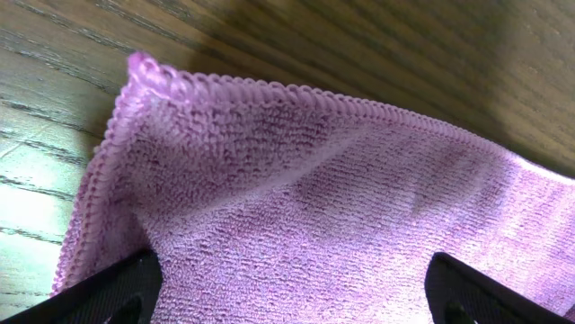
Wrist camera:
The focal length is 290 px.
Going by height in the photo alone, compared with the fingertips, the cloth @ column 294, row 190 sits higher.
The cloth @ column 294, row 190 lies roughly 25 millimetres from the fingertips.
